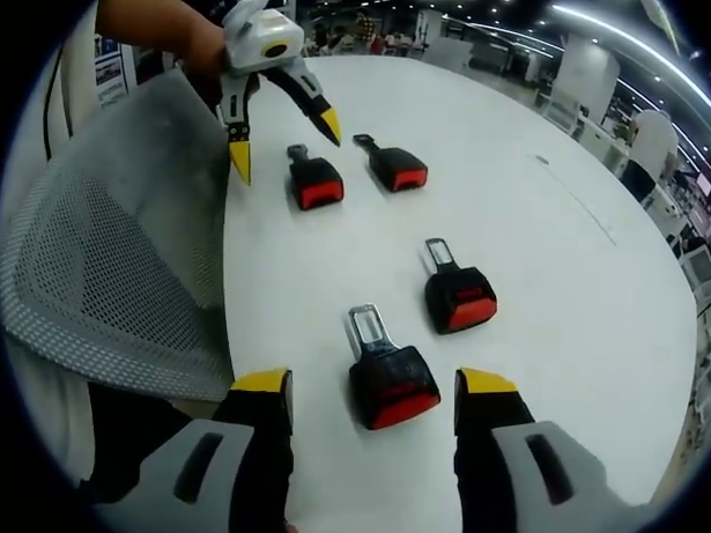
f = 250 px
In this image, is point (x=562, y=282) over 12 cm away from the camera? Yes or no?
Yes

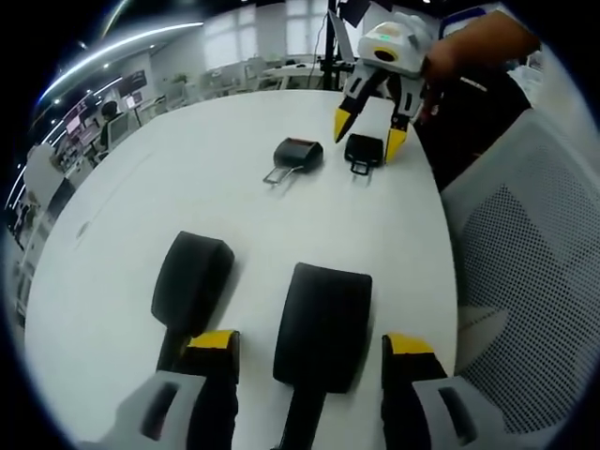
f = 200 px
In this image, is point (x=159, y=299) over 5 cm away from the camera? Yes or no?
Yes

